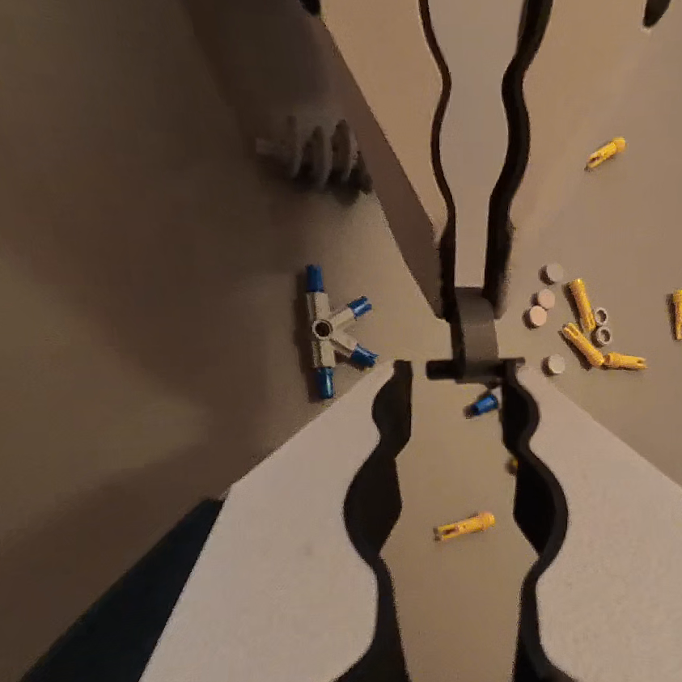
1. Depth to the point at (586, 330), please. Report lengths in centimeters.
24.7 centimeters
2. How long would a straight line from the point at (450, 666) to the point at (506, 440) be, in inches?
4.6 inches
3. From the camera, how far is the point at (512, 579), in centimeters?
21.7 centimeters
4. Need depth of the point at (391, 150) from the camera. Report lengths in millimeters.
137 millimeters
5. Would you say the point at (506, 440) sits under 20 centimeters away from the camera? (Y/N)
Y
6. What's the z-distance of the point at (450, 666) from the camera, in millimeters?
205 millimeters
